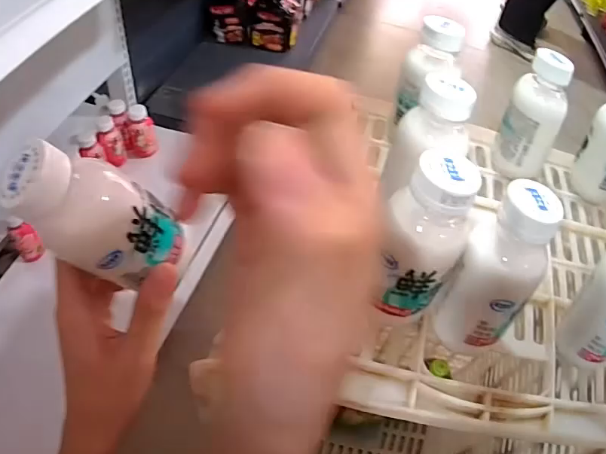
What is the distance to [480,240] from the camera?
28.0cm

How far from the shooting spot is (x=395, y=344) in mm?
335

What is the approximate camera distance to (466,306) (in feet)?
0.950

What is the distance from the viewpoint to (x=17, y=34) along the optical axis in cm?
30.9

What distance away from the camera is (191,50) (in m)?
1.313

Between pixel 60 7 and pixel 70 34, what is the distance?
1.599 feet

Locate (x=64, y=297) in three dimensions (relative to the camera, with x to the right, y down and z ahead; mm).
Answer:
(-140, 45, 249)

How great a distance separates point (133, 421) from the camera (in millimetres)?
258

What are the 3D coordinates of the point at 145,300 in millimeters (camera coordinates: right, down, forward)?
(-88, 43, 252)

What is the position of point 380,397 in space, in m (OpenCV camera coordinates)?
(0.055, 0.115, 0.295)

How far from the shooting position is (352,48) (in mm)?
3209

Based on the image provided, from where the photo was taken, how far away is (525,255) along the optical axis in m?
0.269

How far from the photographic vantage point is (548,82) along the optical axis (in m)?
0.371
